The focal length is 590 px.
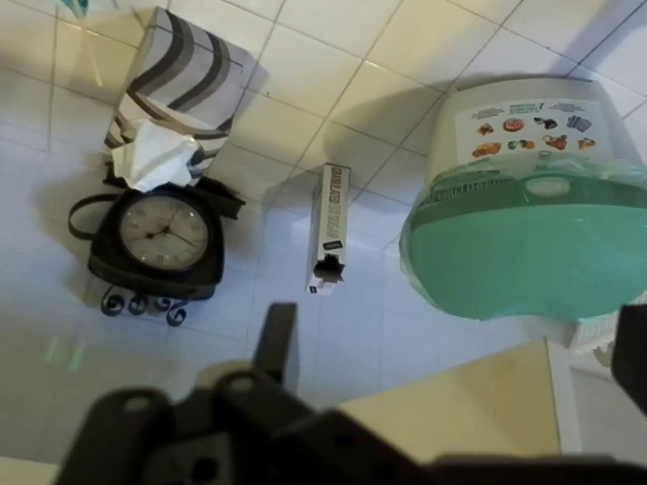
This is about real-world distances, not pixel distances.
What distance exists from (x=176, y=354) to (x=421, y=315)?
431 millimetres

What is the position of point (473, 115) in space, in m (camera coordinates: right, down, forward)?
(0.174, -0.147, 0.684)

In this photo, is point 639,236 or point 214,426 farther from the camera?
point 639,236

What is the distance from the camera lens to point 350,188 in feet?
3.022

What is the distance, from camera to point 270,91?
2.509 feet

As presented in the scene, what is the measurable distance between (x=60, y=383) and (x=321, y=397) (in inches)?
14.02

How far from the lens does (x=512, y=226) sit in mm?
590

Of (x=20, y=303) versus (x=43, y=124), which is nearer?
(x=20, y=303)

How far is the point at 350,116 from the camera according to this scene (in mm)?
789

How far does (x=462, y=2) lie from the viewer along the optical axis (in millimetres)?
631

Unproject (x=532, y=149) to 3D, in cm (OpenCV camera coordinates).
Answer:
(22.1, -9.8, 62.0)

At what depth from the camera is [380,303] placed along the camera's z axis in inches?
39.80

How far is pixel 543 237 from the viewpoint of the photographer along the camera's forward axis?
0.594 metres

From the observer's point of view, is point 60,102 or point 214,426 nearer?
point 214,426

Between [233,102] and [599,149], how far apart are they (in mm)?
396

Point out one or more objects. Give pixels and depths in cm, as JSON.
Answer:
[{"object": "black clock", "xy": [159, 236], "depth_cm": 85.8}, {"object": "striped tissue box", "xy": [191, 80], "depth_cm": 64.2}, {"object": "narrow sugar box", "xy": [330, 216], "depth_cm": 82.6}, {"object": "green-lidded bin", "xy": [543, 232], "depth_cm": 58.9}]

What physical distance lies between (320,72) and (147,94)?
21.9 centimetres

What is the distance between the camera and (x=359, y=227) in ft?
3.322
